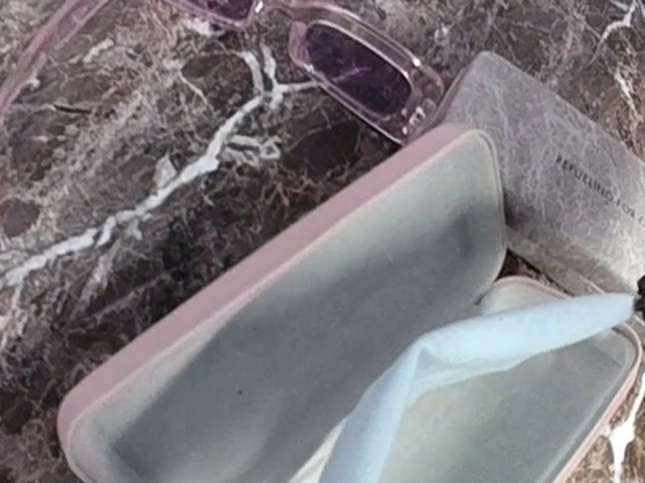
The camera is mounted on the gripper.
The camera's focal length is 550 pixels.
[request] camera to the point at (503, 197) distance pls
Tell me briefly.
[reply] Approximately 19.5 cm.
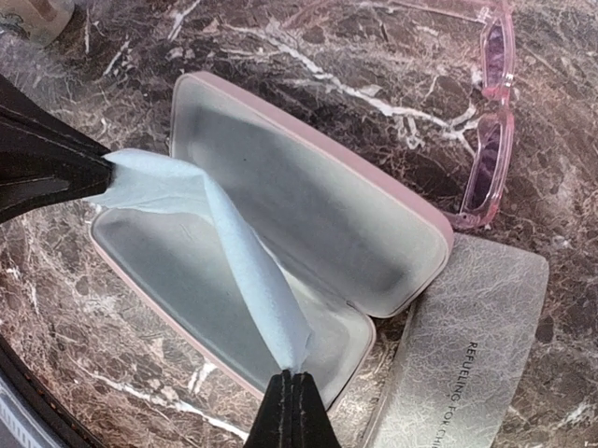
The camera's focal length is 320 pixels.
[request] camera to the point at (387, 292) distance pls
Tell me briefly.
[reply] Approximately 14.6 cm.
